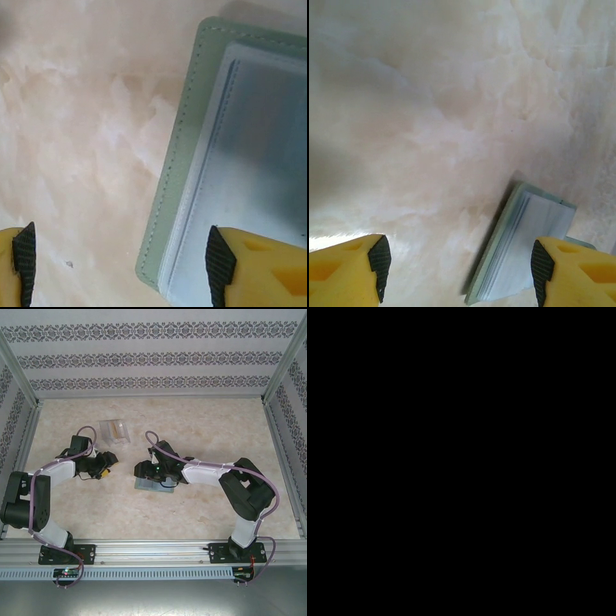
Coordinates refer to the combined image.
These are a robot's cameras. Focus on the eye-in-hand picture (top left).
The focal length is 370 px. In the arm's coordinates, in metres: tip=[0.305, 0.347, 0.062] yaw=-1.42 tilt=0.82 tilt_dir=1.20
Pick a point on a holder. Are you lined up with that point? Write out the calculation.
Holder: pixel (179, 159)
Going straight down, the gripper lands at: (196, 207)
Error right in the picture ≈ -0.010 m
Error up in the picture ≈ 0.014 m
Picture right, in the arm's axes = (cos(yaw), sin(yaw)) = (cos(-1.42), sin(-1.42)) = (0.150, -0.989)
Picture up, in the arm's axes = (-sin(yaw), cos(yaw)) = (0.989, 0.150)
Move = error right × picture right + error up × picture up = -0.010 × (0.150, -0.989) + 0.014 × (0.989, 0.150) = (0.012, 0.012) m
Goal = tip + move = (0.305, 0.347) + (0.012, 0.012) = (0.317, 0.359) m
Distance to move = √(0.012² + 0.012²) = 0.017 m
Lined up (within 0.02 m)? 0.017 < 0.02, so yes
